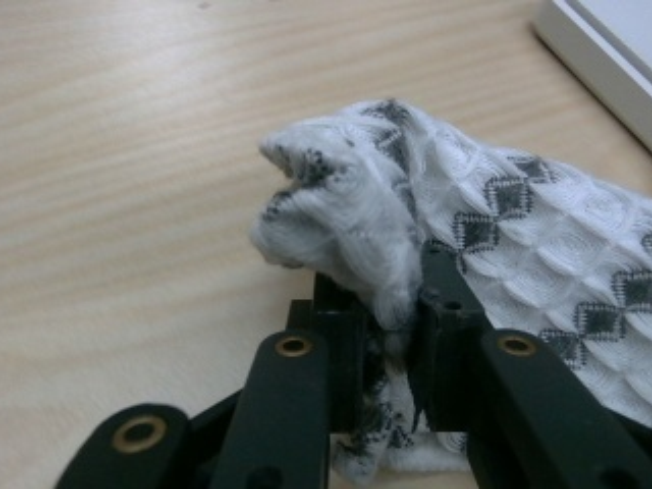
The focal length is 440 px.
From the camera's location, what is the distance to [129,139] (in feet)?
0.508

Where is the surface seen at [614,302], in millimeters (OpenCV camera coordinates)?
(65, 13, 97)

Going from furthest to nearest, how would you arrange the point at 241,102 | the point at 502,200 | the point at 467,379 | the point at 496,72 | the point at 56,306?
the point at 496,72 > the point at 241,102 > the point at 56,306 > the point at 502,200 > the point at 467,379

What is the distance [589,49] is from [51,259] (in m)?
0.219

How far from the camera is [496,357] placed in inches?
2.56

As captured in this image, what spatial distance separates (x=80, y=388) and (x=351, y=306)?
80 millimetres

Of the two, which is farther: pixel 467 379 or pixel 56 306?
pixel 56 306

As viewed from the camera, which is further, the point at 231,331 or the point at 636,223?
the point at 231,331

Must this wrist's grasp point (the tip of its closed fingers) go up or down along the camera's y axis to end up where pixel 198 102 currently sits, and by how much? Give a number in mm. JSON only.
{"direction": "up", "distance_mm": 61}

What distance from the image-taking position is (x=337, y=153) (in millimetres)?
74

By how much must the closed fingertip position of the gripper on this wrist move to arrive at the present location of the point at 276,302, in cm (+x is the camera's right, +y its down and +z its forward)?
(-2.8, 0.9, 1.8)

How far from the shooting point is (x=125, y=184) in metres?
0.146

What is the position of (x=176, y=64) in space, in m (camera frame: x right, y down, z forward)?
(-0.059, -0.071, 0.176)

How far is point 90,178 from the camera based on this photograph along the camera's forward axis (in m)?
0.146

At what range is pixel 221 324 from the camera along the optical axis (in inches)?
4.95

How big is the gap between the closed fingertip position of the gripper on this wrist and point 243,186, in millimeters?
61

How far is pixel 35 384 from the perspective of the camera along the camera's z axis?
0.373 feet

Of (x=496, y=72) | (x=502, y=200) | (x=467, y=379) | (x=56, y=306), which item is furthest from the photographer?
(x=496, y=72)

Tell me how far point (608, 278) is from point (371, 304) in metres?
0.058

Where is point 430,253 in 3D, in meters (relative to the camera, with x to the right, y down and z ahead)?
(0.023, 0.002, 0.095)

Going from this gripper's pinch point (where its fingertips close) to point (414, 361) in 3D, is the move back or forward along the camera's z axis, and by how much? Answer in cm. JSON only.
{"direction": "back", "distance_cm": 3.2}

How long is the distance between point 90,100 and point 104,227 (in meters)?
0.055

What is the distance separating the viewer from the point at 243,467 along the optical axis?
47mm

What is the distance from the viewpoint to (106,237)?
13.6 centimetres

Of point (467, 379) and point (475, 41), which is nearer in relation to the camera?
point (467, 379)

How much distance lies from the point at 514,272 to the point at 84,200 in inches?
5.01

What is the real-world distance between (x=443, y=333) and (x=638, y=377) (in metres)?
0.060
